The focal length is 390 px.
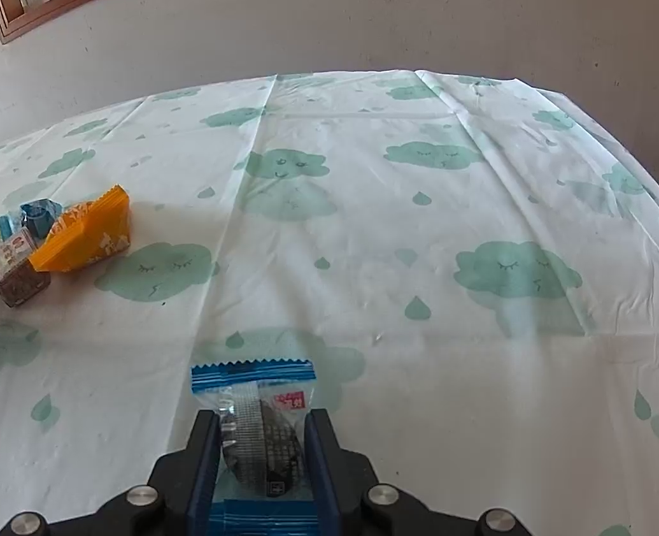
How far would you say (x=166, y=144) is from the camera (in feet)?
1.023

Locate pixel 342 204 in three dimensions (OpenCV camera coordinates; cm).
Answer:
(0.8, -3.6, 22.3)

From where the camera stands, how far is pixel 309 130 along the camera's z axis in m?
0.304

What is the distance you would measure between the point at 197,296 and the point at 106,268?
6.6 cm

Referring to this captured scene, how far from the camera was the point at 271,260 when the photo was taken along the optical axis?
18.9 cm

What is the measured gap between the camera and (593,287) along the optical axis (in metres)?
0.170

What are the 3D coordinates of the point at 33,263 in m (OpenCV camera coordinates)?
(-0.147, -0.007, 0.156)

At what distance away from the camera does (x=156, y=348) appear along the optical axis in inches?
5.95

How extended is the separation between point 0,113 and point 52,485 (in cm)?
158.5

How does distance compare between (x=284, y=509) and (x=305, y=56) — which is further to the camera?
(x=305, y=56)

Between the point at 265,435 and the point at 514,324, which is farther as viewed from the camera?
the point at 514,324

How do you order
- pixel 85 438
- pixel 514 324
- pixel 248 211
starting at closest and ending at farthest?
1. pixel 85 438
2. pixel 514 324
3. pixel 248 211

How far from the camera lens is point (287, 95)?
380 mm

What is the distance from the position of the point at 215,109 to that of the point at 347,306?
29.8cm

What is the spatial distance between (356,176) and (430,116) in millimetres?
134

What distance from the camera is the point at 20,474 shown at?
10.3cm

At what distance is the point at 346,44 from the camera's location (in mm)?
972
